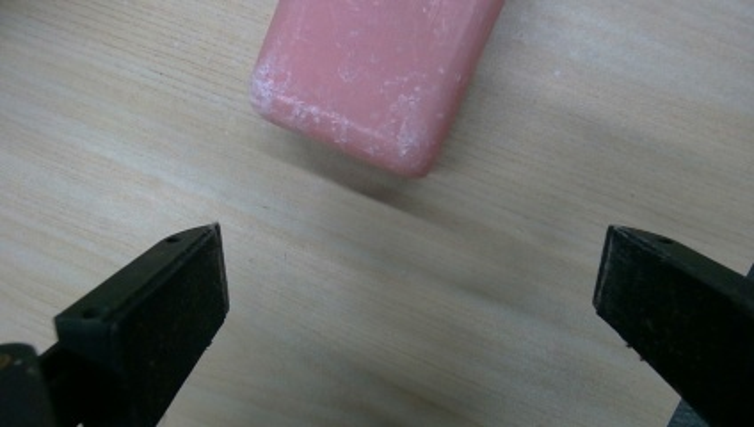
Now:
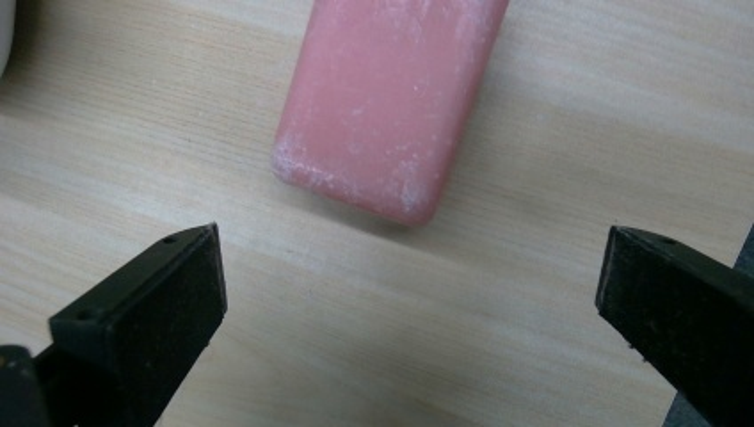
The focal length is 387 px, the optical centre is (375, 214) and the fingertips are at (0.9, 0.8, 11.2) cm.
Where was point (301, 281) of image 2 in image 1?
[275, 242]
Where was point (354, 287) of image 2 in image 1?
[335, 252]
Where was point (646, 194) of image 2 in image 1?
[668, 168]
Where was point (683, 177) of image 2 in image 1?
[711, 151]
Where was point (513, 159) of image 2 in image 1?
[523, 118]
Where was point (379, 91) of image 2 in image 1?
[382, 11]
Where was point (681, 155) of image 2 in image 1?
[711, 126]
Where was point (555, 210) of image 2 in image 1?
[566, 180]
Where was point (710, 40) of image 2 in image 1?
out of view
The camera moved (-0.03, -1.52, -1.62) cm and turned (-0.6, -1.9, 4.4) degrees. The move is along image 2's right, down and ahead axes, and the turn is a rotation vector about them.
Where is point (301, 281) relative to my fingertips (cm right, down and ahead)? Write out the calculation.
Same point in image 1: (275, 242)
Lens distortion: small
With the camera's turn undone = (275, 242) rotated by (0.6, 1.9, -4.4) degrees = (291, 245)
Parallax in y = 245 - 281 = -36 px
Pixels from centre = 245 - 214 = 31 px
Depth = (focal length × move down - pixels from centre × move ahead) / parallax = (387 × (-1.52) - 31 × (-1.62)) / (-36) = (-588.24 - (-50.22)) / (-36) = -538.02 / (-36) = 14.9 cm
Right of the camera = (x - centre x) × depth / focal length = (301 - 375) × 14.9 / 387 = -2.8 cm
Down from the camera = (y - centre y) × depth / focal length = (281 - 214) × 14.9 / 387 = 2.6 cm
Offset = (right, down, depth) - fingertips = (-2.8, 2.6, 14.9) - (0.9, 0.8, 11.2) = (-3.7, 1.8, 3.7) cm
Between the fingers? no
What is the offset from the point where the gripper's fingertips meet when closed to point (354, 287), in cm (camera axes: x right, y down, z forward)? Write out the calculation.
Same point in image 1: (335, 252)
Lens distortion: small
With the camera's turn undone = (335, 252) rotated by (0.6, 1.9, -4.4) degrees = (351, 250)
Parallax in y = 250 - 287 = -37 px
Pixels from centre = 250 - 214 = 36 px
Depth = (focal length × move down - pixels from centre × move ahead) / parallax = (387 × (-1.52) - 36 × (-1.62)) / (-37) = (-588.24 - (-58.32)) / (-37) = -529.92 / (-37) = 14.3 cm
Right of the camera = (x - centre x) × depth / focal length = (354 - 375) × 14.3 / 387 = -0.8 cm
Down from the camera = (y - centre y) × depth / focal length = (287 - 214) × 14.3 / 387 = 2.7 cm
Offset = (right, down, depth) - fingertips = (-0.8, 2.7, 14.3) - (0.9, 0.8, 11.2) = (-1.7, 1.9, 3.1) cm
Between the fingers? no
